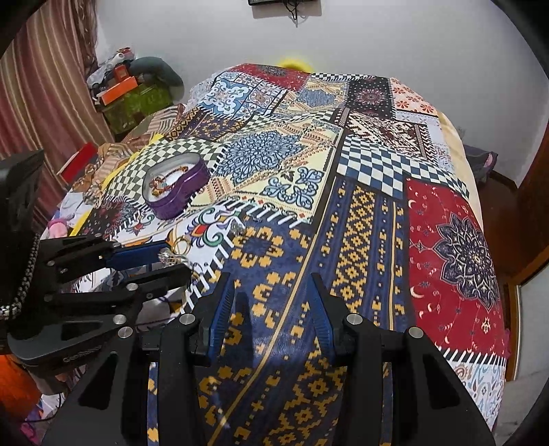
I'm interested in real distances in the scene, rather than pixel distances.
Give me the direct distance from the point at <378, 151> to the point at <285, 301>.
0.239 m

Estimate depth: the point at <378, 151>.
I'd estimate 0.251 m.

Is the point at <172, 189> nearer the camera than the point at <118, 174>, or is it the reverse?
Should be the point at <172, 189>.

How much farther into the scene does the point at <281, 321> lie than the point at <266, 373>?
It's 0.026 m farther away.

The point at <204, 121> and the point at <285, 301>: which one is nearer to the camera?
I'd say the point at <285, 301>.

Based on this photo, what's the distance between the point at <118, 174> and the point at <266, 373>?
I'd say 0.444 m.

